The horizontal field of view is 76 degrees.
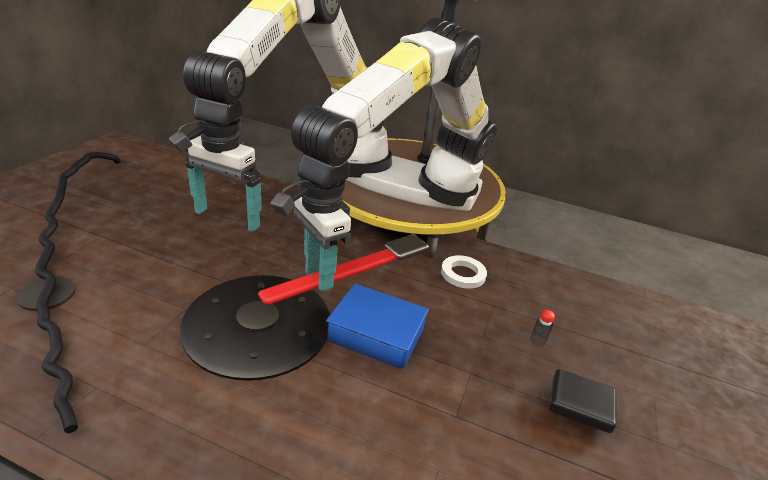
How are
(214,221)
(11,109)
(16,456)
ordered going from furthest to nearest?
(11,109), (214,221), (16,456)

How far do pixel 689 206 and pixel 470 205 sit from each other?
249.5cm

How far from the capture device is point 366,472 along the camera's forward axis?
0.832m

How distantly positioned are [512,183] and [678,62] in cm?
120.8

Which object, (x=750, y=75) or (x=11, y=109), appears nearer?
(x=11, y=109)

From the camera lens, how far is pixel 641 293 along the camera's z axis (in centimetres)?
133.7

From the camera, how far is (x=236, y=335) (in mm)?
1036

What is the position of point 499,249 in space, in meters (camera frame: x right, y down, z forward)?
(0.337, 0.028, 1.443)

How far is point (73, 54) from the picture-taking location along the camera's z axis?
8.679 feet

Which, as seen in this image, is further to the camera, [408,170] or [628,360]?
[408,170]

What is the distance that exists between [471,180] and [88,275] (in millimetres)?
973

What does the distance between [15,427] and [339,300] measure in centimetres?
64.6

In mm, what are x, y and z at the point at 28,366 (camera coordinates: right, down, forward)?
(-673, 240, 935)

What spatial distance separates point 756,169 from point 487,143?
8.334ft

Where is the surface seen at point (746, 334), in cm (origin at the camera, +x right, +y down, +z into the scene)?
(91.0, 23.7, 124.0)

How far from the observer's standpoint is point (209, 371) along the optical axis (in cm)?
96.6

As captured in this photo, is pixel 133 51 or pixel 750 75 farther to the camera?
pixel 133 51

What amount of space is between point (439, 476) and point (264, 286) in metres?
0.584

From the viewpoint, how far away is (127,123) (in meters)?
3.111

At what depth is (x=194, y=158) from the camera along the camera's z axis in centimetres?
87.8

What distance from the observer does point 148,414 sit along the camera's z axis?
0.879m

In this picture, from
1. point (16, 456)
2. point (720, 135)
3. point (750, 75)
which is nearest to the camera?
point (16, 456)

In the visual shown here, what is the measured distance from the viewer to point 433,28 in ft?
2.930
